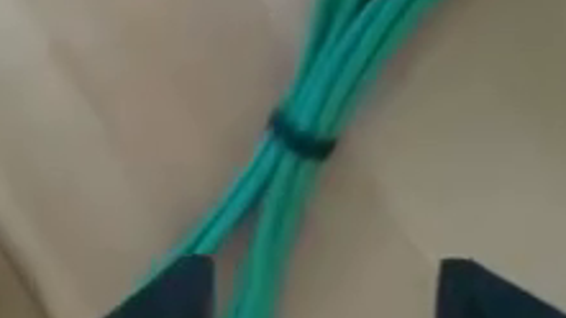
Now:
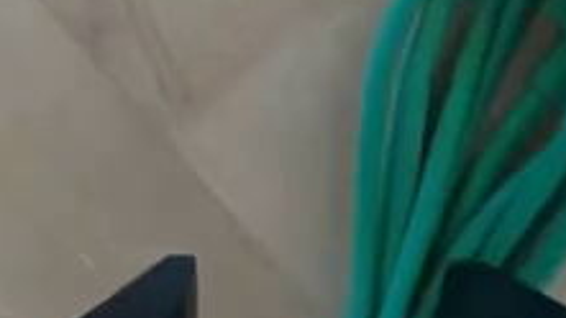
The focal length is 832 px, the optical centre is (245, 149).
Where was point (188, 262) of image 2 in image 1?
on the gripper
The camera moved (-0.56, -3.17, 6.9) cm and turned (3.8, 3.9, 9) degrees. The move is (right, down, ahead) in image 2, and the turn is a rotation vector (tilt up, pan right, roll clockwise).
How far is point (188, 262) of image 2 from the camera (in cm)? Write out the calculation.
Same point in image 1: it moves with the camera, so can't triangulate
Depth ~ 10.3 cm
